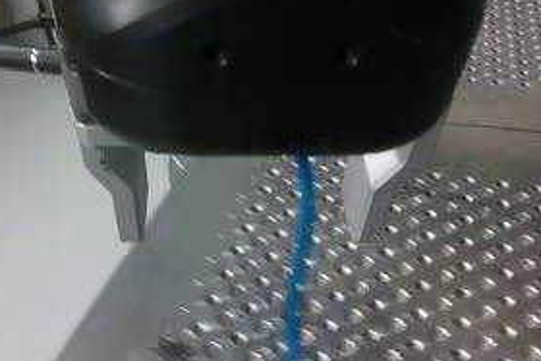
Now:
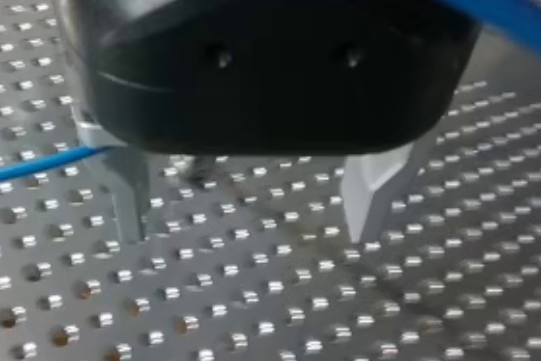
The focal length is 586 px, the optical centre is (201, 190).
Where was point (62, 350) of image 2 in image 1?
out of view
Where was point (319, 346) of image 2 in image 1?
out of view
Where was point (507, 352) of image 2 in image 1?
out of view
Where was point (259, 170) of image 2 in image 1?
out of view
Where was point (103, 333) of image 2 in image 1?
out of view
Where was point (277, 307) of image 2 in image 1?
out of view
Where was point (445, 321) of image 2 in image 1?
out of view
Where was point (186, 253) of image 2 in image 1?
out of view
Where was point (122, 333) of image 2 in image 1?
out of view
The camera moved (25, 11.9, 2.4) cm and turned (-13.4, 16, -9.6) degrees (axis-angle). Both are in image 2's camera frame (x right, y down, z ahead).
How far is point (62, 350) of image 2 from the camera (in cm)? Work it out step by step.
Match in image 1: out of view, so can't triangulate
Depth ≈ 20.8 cm
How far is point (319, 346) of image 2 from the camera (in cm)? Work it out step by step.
Match in image 1: out of view, so can't triangulate
Depth ≈ 23.1 cm
